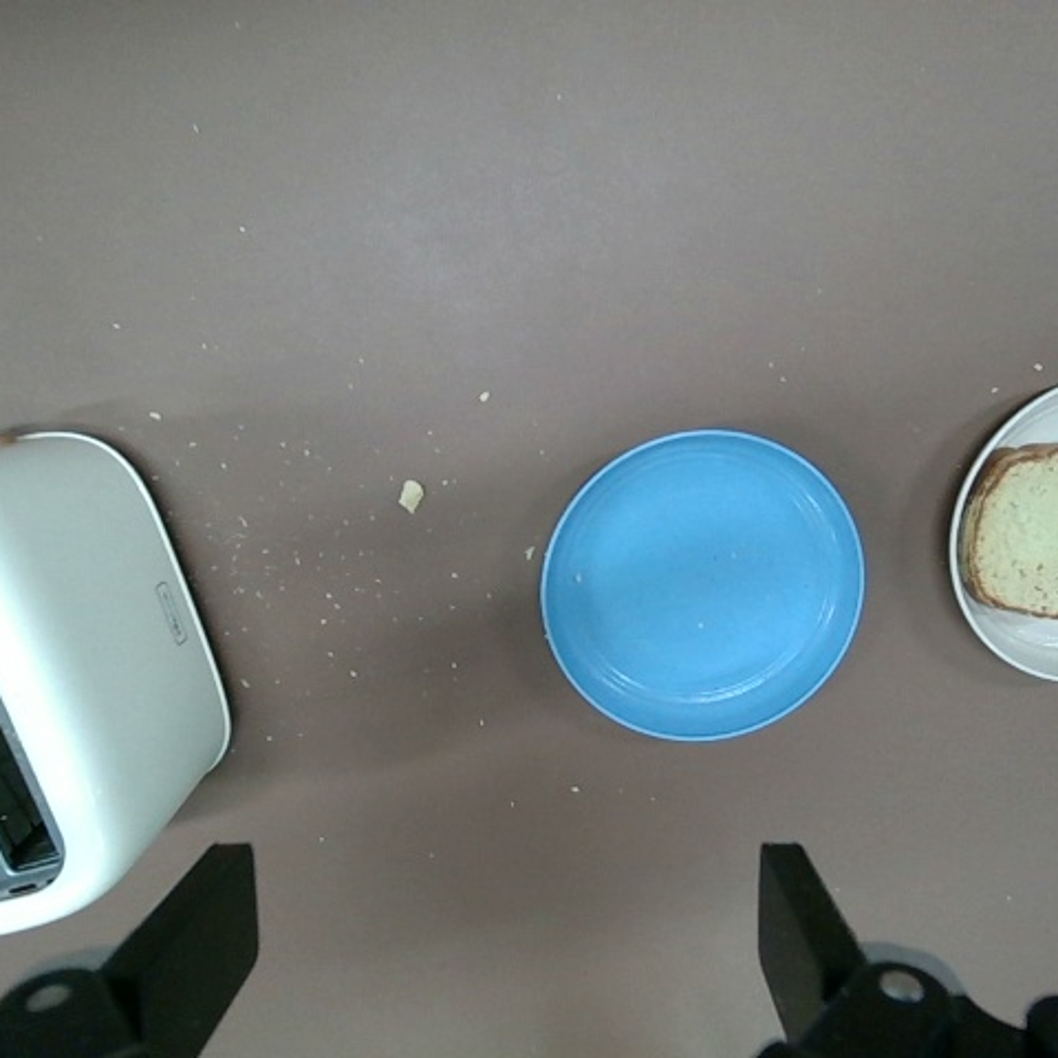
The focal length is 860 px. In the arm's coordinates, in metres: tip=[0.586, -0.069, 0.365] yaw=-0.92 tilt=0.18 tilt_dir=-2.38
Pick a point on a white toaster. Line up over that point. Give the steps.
White toaster: pixel (31, 638)
Going straight down, the gripper lands at: (534, 476)
Gap right in the image ≈ -0.223 m
Gap up in the image ≈ -0.037 m
Image right, in the arm's axes = (cos(yaw), sin(yaw)) = (cos(-0.92), sin(-0.92)) = (0.606, -0.796)
Image up, in the arm's axes = (-sin(yaw), cos(yaw)) = (0.796, 0.606)
Move = gap right × image right + gap up × image up = -0.223 × (0.606, -0.796) + (-0.037) × (0.796, 0.606) = (-0.165, 0.155) m
Target = tip + move = (0.586, -0.069) + (-0.165, 0.155) = (0.421, 0.086) m
Distance to move = √((-0.165)² + 0.155²) = 0.226 m
Lined up before moving (within 0.02 m)? 0.226 ≥ 0.02, so no
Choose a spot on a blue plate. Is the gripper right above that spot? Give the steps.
Blue plate: pixel (702, 571)
Going straight down, the gripper lands at: (534, 476)
Gap right in the image ≈ 0.103 m
Gap up in the image ≈ -0.062 m
Image right, in the arm's axes = (cos(yaw), sin(yaw)) = (cos(-0.92), sin(-0.92)) = (0.606, -0.796)
Image up, in the arm's axes = (-sin(yaw), cos(yaw)) = (0.796, 0.606)
Move = gap right × image right + gap up × image up = 0.103 × (0.606, -0.796) + (-0.062) × (0.796, 0.606) = (0.013, -0.120) m
Target = tip + move = (0.586, -0.069) + (0.013, -0.120) = (0.599, -0.189) m
Distance to move = √(0.013² + (-0.120)²) = 0.121 m
Lined up (within 0.02 m)? 0.121 ≥ 0.02, so no
